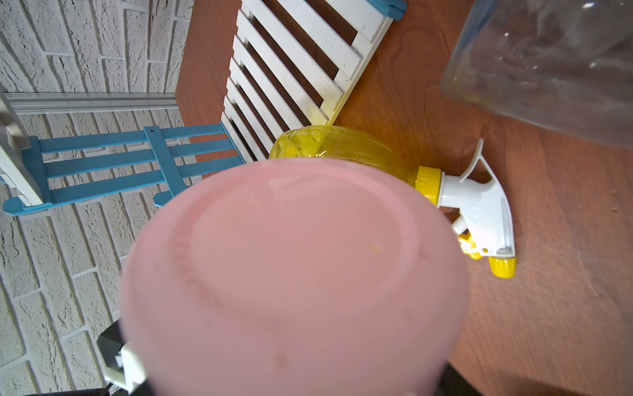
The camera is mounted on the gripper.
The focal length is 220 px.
[INFO] the spot at column 569, row 260 range from camera: 5.8 in.
[INFO] spatial distance the spot at column 55, row 88 to the spot at column 499, row 138: 34.6 in.
[INFO] the spot at column 493, row 149 observed depth: 6.4 in.
[INFO] the spot at column 499, row 138 depth: 6.2 in.
[INFO] 3D dist the spot at column 111, row 315 to the spot at column 493, row 149: 31.5 in.
[INFO] nearer of the spot at column 55, row 88 and the spot at column 523, row 361: The spot at column 523, row 361.
[INFO] Euclidean distance the spot at column 523, row 361 to the spot at column 410, row 364: 8.0 in.
